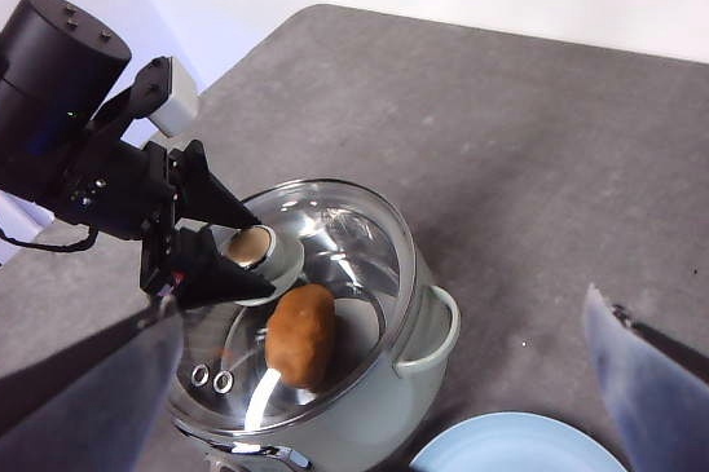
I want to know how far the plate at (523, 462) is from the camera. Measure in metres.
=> 0.465 metres from the camera.
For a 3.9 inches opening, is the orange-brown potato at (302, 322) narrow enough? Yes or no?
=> yes
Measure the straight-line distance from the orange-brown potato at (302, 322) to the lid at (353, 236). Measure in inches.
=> Straight line: 3.8 inches.
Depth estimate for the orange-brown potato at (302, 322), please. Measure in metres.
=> Depth: 0.492 metres.
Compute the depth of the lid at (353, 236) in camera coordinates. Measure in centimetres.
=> 54.6 centimetres.
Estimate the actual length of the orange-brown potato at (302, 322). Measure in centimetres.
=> Around 8.4 centimetres long.
